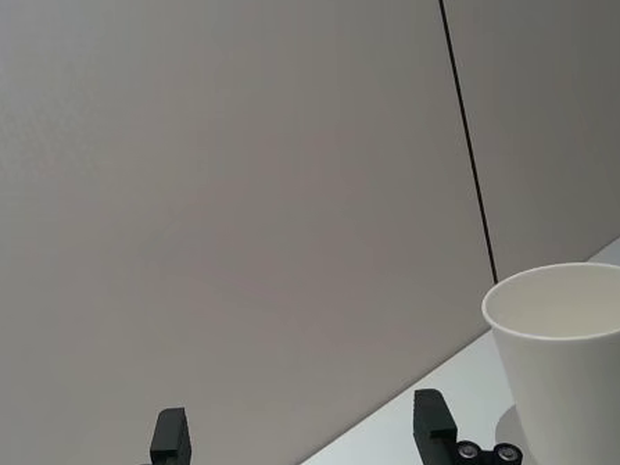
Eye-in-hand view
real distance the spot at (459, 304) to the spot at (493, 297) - 16 centimeters
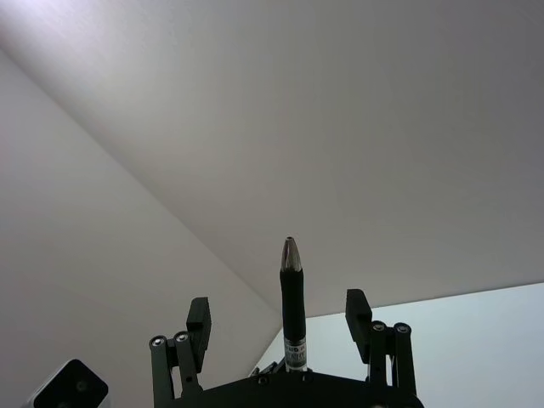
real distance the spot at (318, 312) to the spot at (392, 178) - 50 centimeters
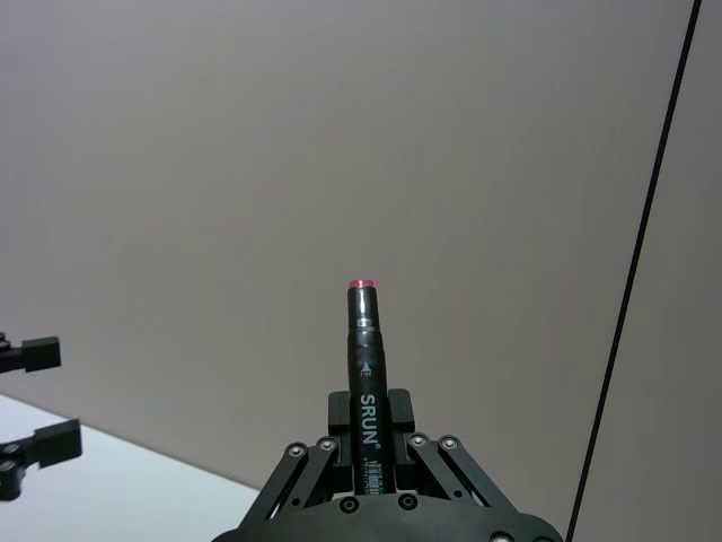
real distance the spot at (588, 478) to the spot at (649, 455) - 5 centimeters
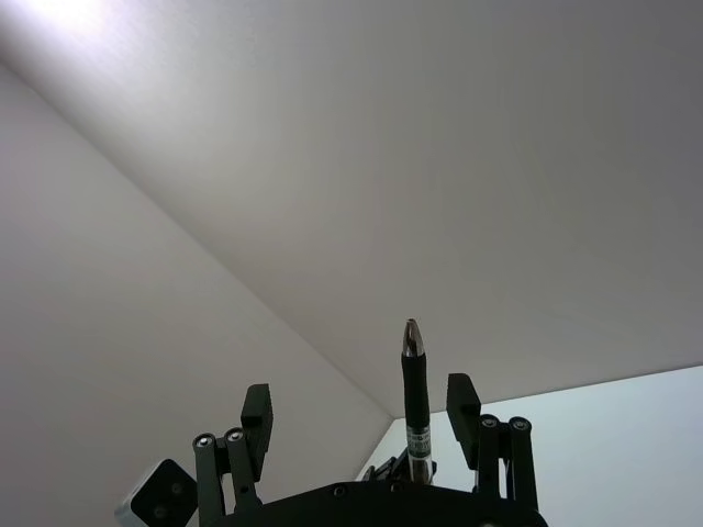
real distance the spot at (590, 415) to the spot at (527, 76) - 40 centimeters
